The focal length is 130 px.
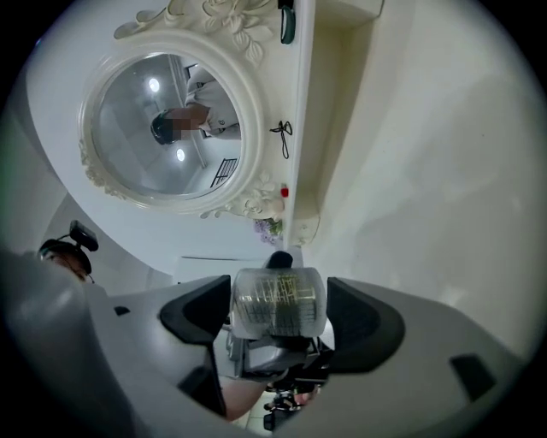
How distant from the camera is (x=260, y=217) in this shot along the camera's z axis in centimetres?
46.1

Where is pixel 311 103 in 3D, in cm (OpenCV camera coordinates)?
(6.4, -20.5, 18.5)

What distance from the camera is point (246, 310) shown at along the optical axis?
6.8 centimetres

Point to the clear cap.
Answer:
[280, 300]

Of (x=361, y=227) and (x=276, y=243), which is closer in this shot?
(x=361, y=227)

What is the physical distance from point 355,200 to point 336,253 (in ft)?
0.38

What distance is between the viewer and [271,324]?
68mm

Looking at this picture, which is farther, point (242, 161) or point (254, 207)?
point (254, 207)

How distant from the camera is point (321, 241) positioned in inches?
12.25

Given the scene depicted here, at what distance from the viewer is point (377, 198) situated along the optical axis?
127 mm

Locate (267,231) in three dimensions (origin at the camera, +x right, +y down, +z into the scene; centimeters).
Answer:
(-3.1, 5.6, 49.2)

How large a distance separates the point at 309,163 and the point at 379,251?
0.784ft

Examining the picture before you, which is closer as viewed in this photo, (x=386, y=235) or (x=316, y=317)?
(x=316, y=317)

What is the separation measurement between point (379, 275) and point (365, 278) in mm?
28

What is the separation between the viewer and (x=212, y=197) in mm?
382

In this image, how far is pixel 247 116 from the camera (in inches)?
7.92

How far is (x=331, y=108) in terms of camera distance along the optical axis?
0.19 m

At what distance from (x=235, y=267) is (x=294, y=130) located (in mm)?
1106
